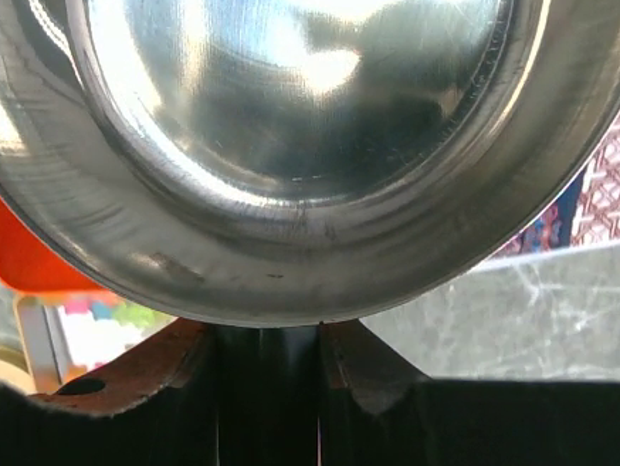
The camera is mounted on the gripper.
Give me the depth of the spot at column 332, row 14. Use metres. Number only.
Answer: 0.097
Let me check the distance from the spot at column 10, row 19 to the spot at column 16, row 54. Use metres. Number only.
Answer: 0.006
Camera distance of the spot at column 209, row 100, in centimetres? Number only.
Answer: 10.0
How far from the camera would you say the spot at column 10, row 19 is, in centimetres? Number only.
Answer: 9.1
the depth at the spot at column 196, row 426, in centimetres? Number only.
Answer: 8.8
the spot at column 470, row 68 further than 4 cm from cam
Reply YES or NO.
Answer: YES
